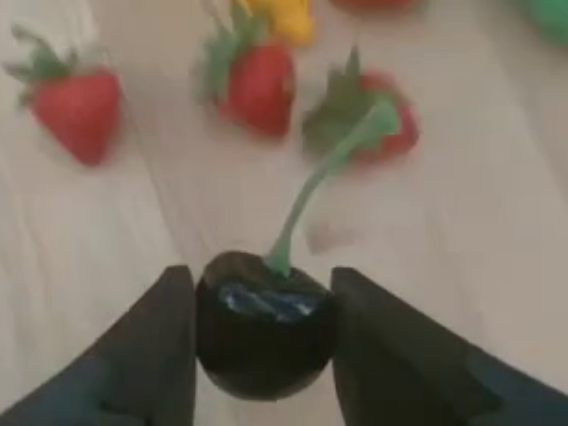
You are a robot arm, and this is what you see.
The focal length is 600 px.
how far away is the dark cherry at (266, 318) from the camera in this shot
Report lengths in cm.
Approx. 9.6 centimetres

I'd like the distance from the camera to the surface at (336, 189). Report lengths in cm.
Approx. 22.9 centimetres

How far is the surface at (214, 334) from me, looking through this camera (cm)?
Approx. 9.8 centimetres

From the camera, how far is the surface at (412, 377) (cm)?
Approx. 7.6 centimetres

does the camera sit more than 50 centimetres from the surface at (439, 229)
No

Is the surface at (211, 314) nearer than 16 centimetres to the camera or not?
Yes

